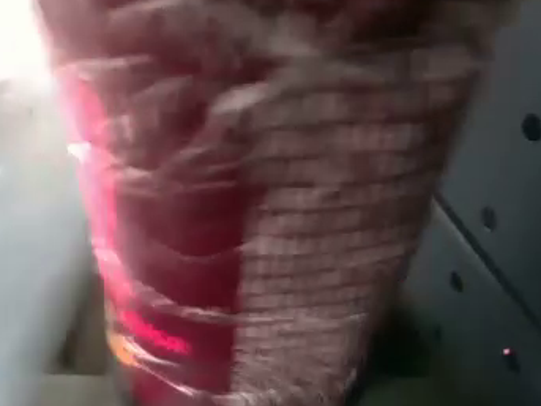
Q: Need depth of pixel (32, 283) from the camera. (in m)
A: Approx. 0.207m
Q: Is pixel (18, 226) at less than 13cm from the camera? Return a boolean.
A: False
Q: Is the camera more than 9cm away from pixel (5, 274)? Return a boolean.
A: True
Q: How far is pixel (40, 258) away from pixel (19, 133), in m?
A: Approx. 0.104m
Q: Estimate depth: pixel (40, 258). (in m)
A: Approx. 0.217m
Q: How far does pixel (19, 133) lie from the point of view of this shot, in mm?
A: Approx. 285mm
